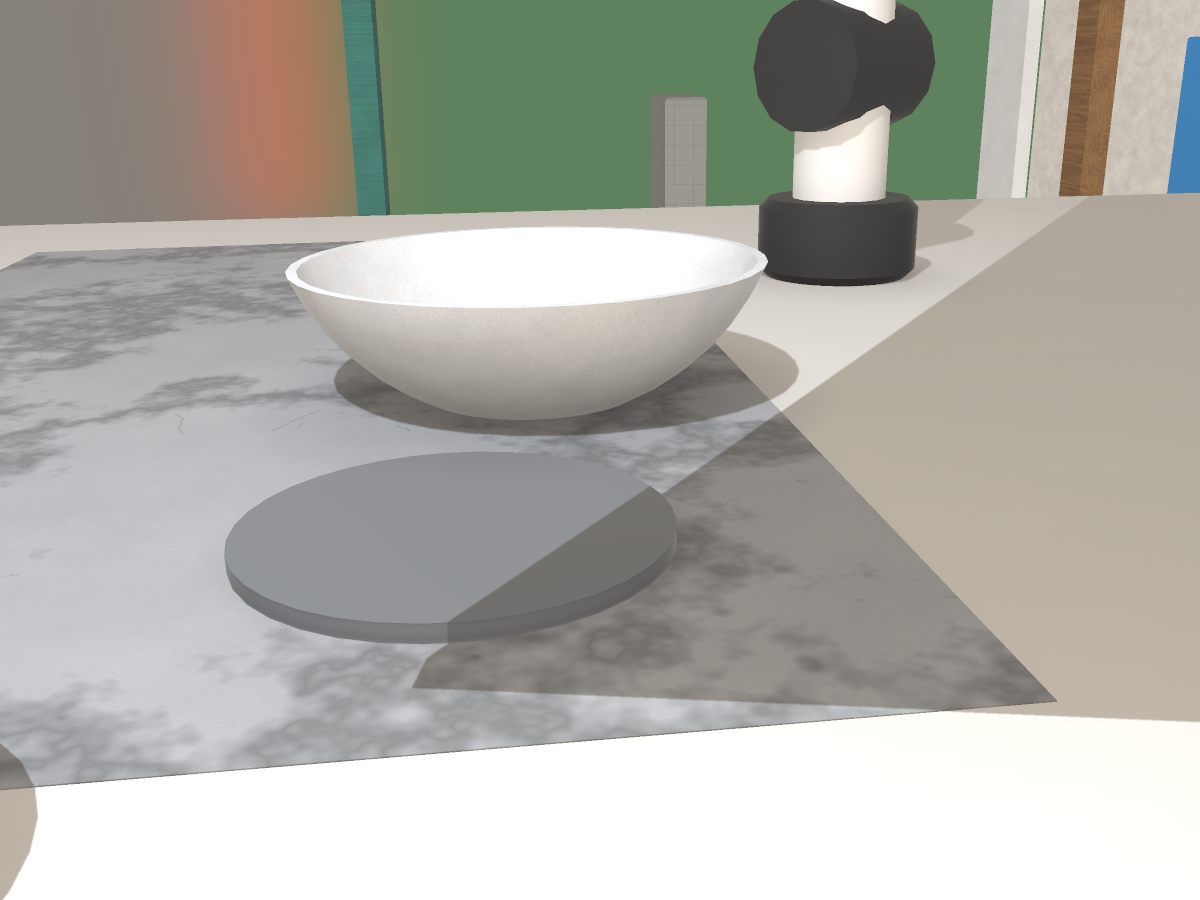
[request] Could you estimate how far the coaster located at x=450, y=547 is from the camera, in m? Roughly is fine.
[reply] 0.24
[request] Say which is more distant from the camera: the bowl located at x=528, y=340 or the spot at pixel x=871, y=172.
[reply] spot at pixel x=871, y=172
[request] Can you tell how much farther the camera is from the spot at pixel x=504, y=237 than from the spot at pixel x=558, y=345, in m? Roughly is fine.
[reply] 0.12
